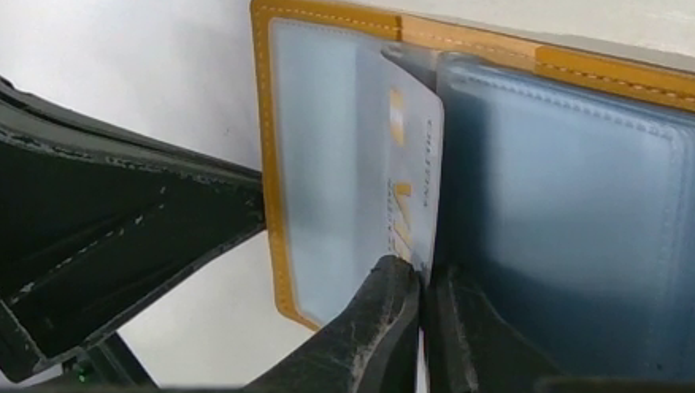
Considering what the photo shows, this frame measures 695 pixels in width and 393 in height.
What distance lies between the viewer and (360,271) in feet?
0.634

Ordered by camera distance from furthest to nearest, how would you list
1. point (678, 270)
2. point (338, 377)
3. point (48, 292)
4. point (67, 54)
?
point (67, 54) → point (48, 292) → point (678, 270) → point (338, 377)

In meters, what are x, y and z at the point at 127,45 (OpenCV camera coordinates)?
(-0.095, -0.067, 0.314)

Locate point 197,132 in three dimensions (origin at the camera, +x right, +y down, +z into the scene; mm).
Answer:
(-57, -25, 274)

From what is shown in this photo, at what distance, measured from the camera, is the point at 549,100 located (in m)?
0.120

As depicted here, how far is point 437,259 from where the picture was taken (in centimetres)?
15.1

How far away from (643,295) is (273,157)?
4.85 inches

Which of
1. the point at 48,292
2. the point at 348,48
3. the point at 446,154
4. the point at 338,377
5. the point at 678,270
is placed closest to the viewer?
the point at 338,377

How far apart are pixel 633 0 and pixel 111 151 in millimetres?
139

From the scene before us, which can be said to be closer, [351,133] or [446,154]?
[446,154]

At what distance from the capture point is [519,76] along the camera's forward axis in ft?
0.415

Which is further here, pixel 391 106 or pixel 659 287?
pixel 391 106

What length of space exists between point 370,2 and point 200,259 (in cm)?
9.5

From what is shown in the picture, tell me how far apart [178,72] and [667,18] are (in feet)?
0.677

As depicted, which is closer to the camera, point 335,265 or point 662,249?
point 662,249

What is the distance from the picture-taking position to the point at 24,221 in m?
0.186

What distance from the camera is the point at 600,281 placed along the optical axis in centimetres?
11.9

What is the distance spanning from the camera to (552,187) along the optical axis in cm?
12.3

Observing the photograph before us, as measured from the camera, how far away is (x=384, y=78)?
16.2 centimetres

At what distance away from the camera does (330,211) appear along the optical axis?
0.638 feet

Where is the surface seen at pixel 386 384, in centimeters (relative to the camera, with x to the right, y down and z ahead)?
(0.5, 2.4, 8.7)

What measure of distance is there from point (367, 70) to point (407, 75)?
0.023m

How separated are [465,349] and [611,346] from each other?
4.3cm
